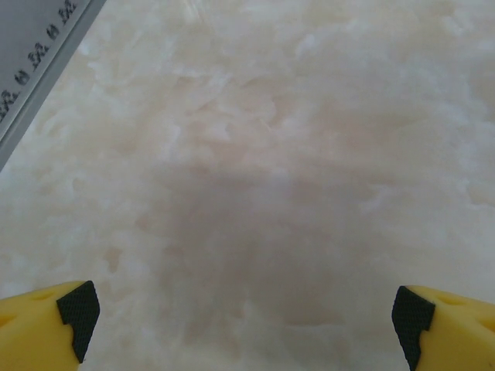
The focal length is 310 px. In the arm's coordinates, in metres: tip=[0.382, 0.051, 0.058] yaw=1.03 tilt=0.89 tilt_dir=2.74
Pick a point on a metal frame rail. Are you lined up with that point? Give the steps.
Metal frame rail: pixel (39, 69)
Spot straight below the gripper: (262, 306)
Error right in the image ≈ -0.207 m
Error up in the image ≈ 0.205 m
Image right, in the arm's axes = (cos(yaw), sin(yaw)) = (cos(1.03), sin(1.03)) = (0.515, 0.857)
Image up, in the arm's axes = (-sin(yaw), cos(yaw)) = (-0.857, 0.515)
Move = error right × image right + error up × image up = -0.207 × (0.515, 0.857) + 0.205 × (-0.857, 0.515) = (-0.282, -0.072) m
New position = tip + move = (0.382, 0.051) + (-0.282, -0.072) = (0.100, -0.021) m
Distance to move = √((-0.282)² + (-0.072)²) = 0.291 m
Lined up (within 0.02 m)? 0.291 ≥ 0.02, so no
